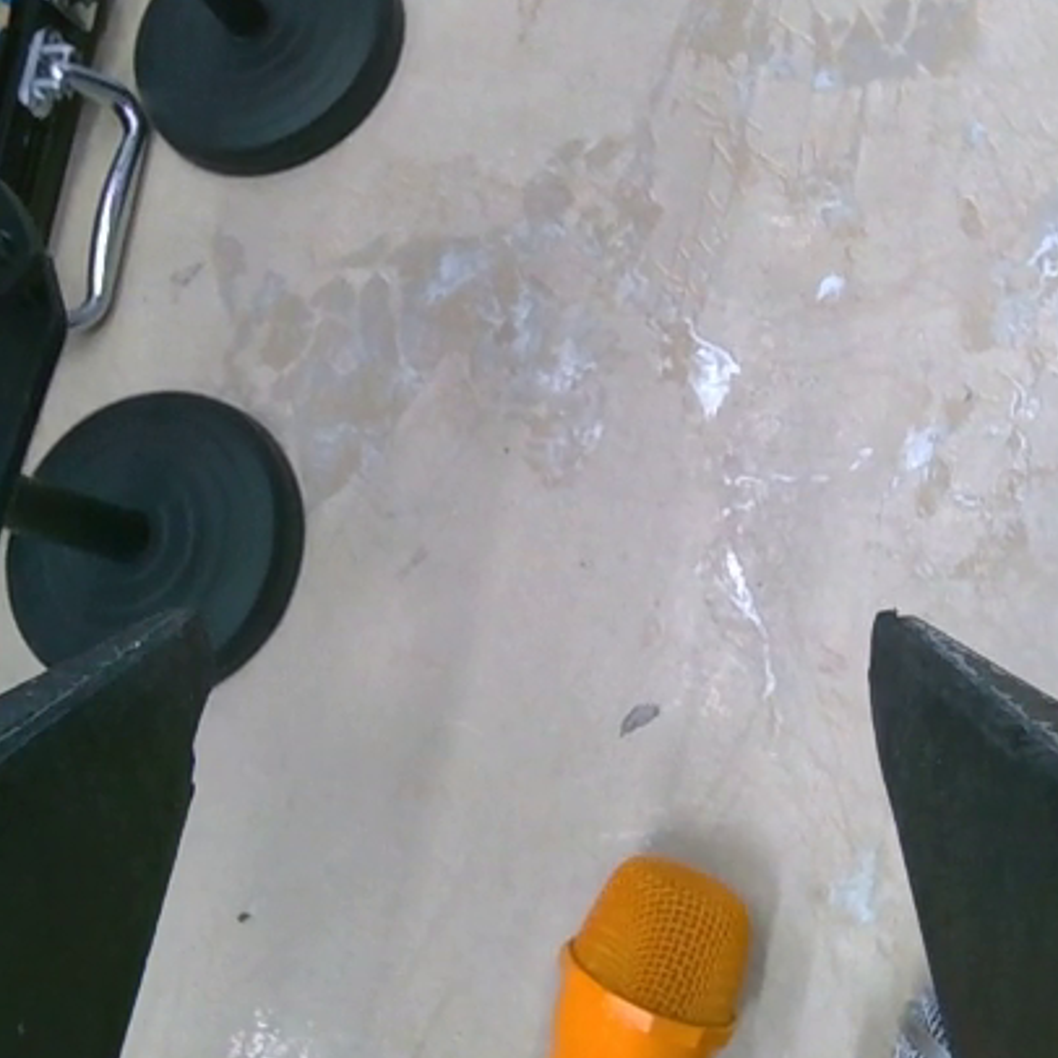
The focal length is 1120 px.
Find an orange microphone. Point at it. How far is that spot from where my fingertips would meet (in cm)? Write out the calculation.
Where the fingertips would meet: pixel (538, 639), depth: about 14.8 cm
Orange microphone: pixel (655, 973), depth: about 28.1 cm
Ahead = object depth - fingertip depth = 28.1 - 14.8 = 13.3 cm
Right of the fingertips: about 2.2 cm
Down from the fingertips: about 10.6 cm
Straight-line distance = sqrt(ahead^2 + right^2 + down^2) = sqrt(13.3^2 + 2.2^2 + 10.6^2) = 17.1 cm
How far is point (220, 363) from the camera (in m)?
0.41
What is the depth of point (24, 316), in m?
0.20
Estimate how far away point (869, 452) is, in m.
0.35
